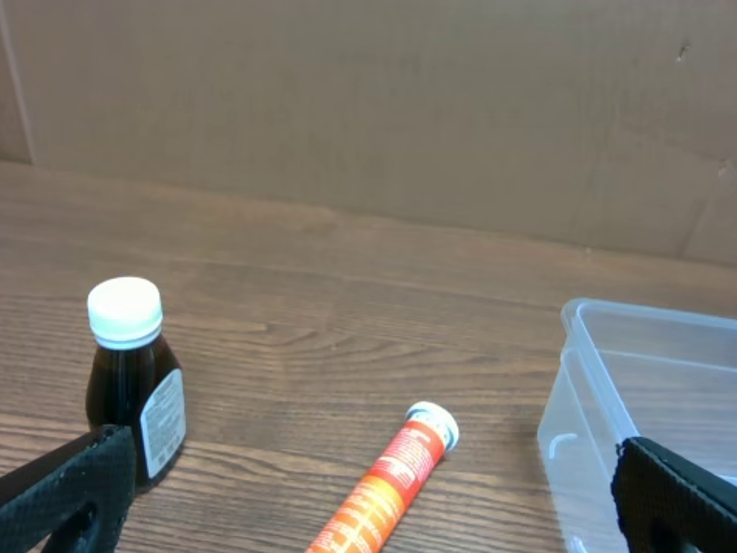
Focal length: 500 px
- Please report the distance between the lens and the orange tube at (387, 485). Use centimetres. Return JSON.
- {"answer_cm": 24.9}
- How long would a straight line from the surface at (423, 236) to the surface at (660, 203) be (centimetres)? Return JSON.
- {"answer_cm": 28.6}
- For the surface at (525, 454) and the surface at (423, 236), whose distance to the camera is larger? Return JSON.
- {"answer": "surface at (423, 236)"}
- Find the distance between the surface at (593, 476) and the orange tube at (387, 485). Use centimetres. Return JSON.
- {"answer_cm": 10.2}
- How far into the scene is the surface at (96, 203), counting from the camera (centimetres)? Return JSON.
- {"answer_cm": 54.7}
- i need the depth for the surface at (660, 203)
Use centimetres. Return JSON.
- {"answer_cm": 59.0}
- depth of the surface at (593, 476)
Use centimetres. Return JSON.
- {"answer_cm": 24.7}
